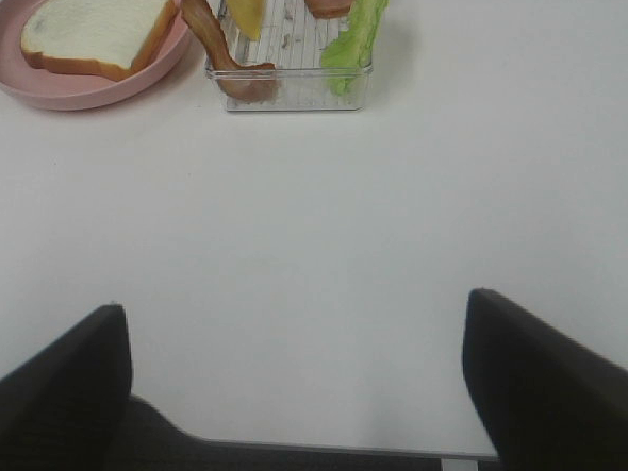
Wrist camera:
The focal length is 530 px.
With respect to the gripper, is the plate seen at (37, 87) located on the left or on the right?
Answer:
Left for the plate seen at (37, 87).
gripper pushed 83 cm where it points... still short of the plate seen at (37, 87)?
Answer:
no
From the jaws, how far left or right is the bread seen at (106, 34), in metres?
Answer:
Around 0.156 m left.
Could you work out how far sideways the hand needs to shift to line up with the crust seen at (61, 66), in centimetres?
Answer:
About 19.4 cm left.
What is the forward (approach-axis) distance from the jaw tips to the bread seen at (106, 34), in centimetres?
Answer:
Roughly 40.8 cm.
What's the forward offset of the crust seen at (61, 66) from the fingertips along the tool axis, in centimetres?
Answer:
Around 39.0 cm forward.
